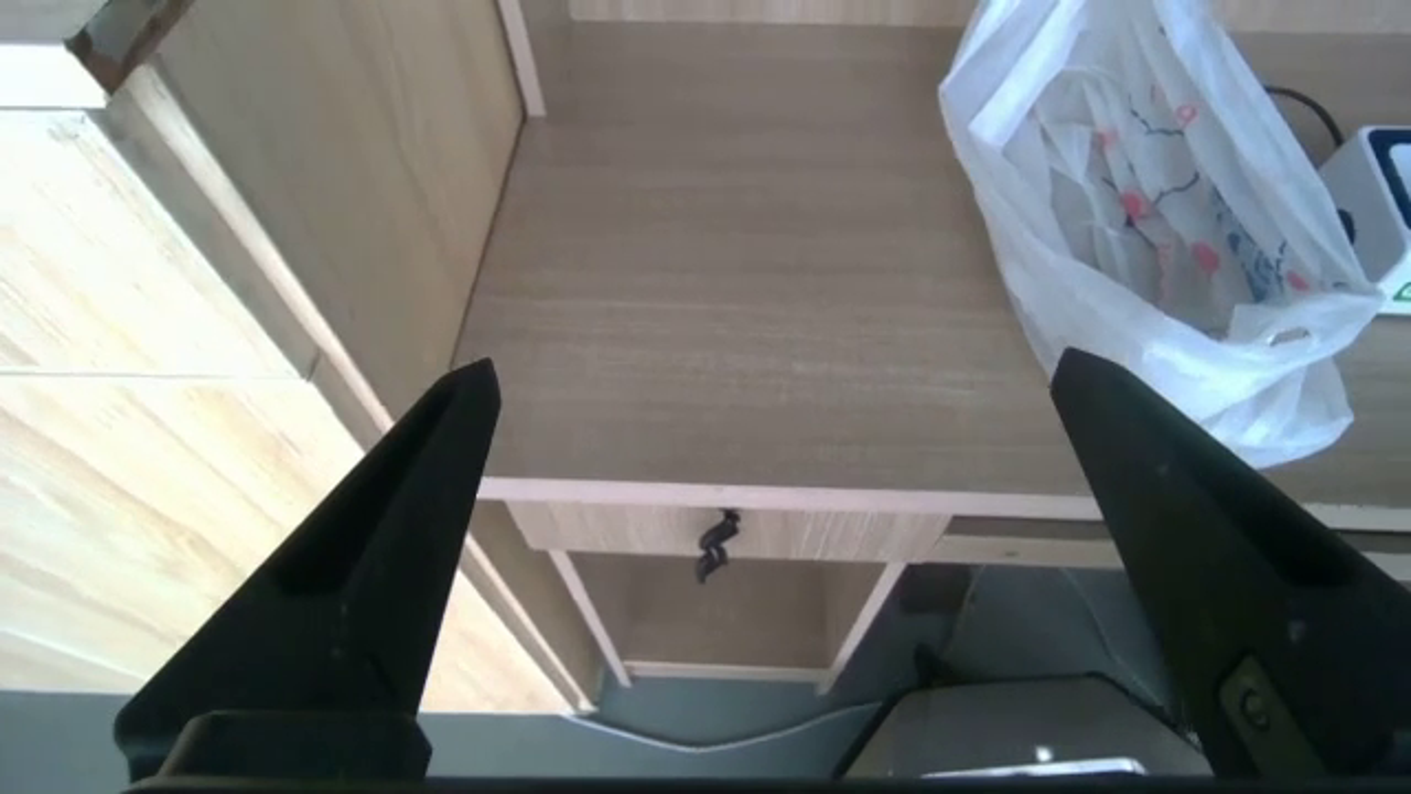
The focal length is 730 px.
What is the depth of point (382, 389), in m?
0.342
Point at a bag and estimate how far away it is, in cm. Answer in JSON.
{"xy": [1173, 250], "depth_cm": 47.4}
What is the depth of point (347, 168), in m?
0.306
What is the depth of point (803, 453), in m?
0.402
